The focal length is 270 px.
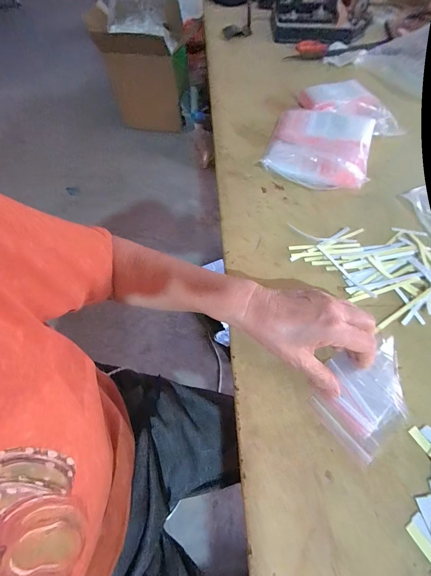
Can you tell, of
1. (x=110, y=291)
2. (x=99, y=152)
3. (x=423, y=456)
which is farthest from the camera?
(x=99, y=152)

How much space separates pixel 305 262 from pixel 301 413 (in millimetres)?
189

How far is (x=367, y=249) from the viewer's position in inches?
14.74

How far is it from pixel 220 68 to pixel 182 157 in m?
0.99

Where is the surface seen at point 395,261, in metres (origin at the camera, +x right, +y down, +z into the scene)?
(0.239, -0.035, 0.363)

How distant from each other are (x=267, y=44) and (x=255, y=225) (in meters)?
0.60

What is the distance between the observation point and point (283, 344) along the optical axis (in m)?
0.26

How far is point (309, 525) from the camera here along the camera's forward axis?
0.23 metres

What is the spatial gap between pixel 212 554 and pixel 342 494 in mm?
765

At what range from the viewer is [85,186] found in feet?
5.33

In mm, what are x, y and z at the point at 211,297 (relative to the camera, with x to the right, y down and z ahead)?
(-4, 10, 285)

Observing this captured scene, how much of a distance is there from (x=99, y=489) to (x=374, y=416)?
0.28 m

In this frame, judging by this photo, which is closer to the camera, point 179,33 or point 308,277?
point 308,277

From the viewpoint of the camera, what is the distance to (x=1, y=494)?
186 mm

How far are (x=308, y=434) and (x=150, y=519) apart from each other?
0.833 ft

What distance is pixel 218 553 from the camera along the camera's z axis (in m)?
0.76

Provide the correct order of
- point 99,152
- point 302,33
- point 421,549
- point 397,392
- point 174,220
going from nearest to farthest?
point 421,549, point 397,392, point 302,33, point 174,220, point 99,152

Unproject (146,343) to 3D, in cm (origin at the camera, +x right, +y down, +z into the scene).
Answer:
(-26.7, 21.5, 106.0)

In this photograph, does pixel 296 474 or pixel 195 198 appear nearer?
pixel 296 474

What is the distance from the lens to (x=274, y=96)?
0.58 metres

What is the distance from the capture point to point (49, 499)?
0.21m

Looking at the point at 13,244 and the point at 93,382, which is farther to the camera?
the point at 93,382

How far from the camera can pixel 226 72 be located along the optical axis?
0.64 metres
